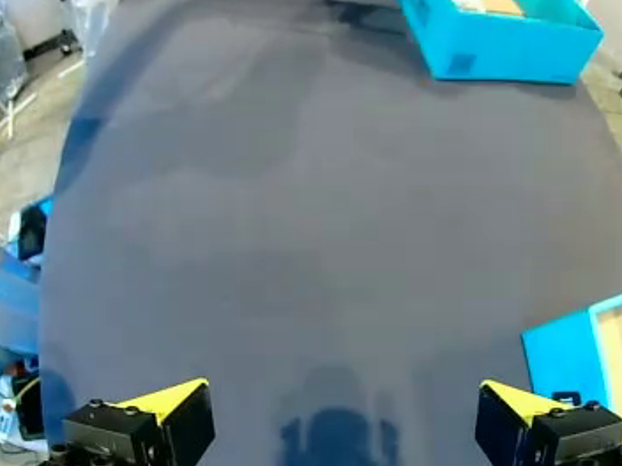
Q1. Which would the camera see as farther away: pixel 237,228 or pixel 386,383?
A1. Pixel 237,228.

Q2. Could you estimate how far pixel 410,103 is from the camera (mm)? Roughly is fine.
A2. 526 mm.

Q3. Estimate the camera's range to pixel 412,318. Measure in mm. Roughly is fine.
A3. 405 mm.

Q4. Depth to pixel 151,119, please. Measure in mm. Roughly is fine.
A4. 546 mm.

Q5. In this picture, how far from the camera is pixel 223,383 (mm)? Roughly is fine.
A5. 388 mm.

